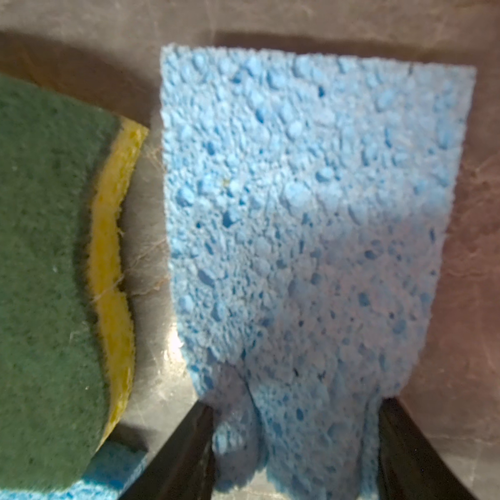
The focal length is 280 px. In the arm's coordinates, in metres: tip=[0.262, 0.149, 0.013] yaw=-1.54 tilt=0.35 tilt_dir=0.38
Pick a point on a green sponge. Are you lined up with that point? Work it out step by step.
Green sponge: pixel (14, 382)
Going straight down, the gripper lands at: (288, 403)
Offset right in the image ~ -0.075 m
Offset up in the image ~ 0.015 m
Image right, in the arm's axes = (cos(yaw), sin(yaw)) = (cos(-1.54), sin(-1.54)) = (0.031, -1.000)
Image up, in the arm's axes = (-sin(yaw), cos(yaw)) = (1.000, 0.031)
Move = offset right * image right + offset up * image up = -0.075 * (0.031, -1.000) + 0.015 * (1.000, 0.031) = (0.013, 0.075) m
New position = tip + move = (0.262, 0.149) + (0.013, 0.075) = (0.275, 0.224) m
Length of the move = sqrt(0.013**2 + 0.075**2) = 0.076 m
Lined up (within 0.02 m)? 0.076 >= 0.02, so no
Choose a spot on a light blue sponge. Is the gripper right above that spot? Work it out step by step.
Light blue sponge: pixel (114, 469)
Going straight down, the gripper lands at: (288, 403)
Offset right in the image ~ -0.059 m
Offset up in the image ~ -0.023 m
Image right, in the arm's axes = (cos(yaw), sin(yaw)) = (cos(-1.54), sin(-1.54)) = (0.031, -1.000)
Image up, in the arm's axes = (-sin(yaw), cos(yaw)) = (1.000, 0.031)
Move = offset right * image right + offset up * image up = -0.059 * (0.031, -1.000) + (-0.023) * (1.000, 0.031) = (-0.025, 0.058) m
New position = tip + move = (0.262, 0.149) + (-0.025, 0.058) = (0.237, 0.207) m
Length of the move = sqrt((-0.025)**2 + 0.058**2) = 0.063 m
Lined up (within 0.02 m)? 0.063 >= 0.02, so no
